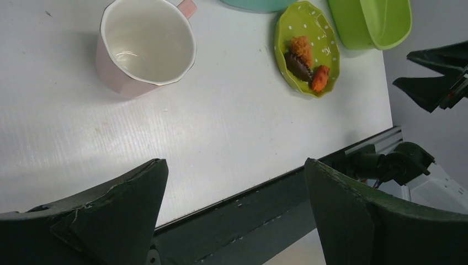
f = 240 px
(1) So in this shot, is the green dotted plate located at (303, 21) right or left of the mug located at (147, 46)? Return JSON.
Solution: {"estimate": "right"}
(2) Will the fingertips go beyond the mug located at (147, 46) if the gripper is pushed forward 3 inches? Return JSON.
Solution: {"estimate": false}
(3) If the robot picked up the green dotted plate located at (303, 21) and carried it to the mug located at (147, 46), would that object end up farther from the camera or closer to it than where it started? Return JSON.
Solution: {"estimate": "closer"}
